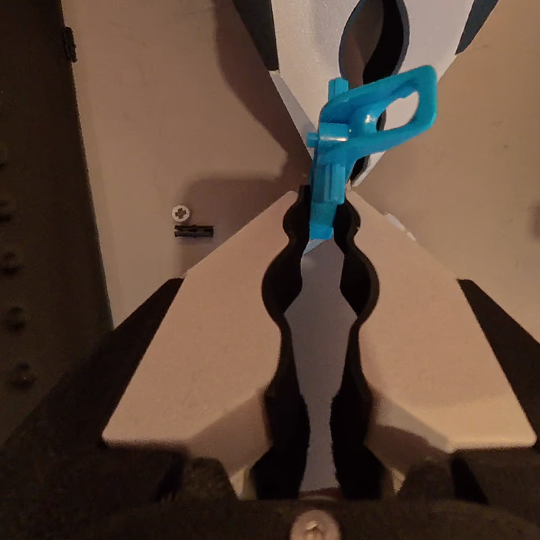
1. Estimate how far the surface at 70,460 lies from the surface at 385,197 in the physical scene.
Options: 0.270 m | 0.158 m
0.158 m
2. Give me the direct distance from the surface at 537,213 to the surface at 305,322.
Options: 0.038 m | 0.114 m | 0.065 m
0.114 m
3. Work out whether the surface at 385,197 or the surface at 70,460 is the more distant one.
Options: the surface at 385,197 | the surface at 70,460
the surface at 385,197
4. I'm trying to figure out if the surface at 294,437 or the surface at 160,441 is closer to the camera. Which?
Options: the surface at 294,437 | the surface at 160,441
the surface at 160,441
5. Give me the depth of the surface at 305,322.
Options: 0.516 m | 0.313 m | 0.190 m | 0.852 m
0.190 m
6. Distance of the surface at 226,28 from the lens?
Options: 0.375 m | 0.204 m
0.204 m
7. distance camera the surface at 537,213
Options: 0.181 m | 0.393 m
0.181 m
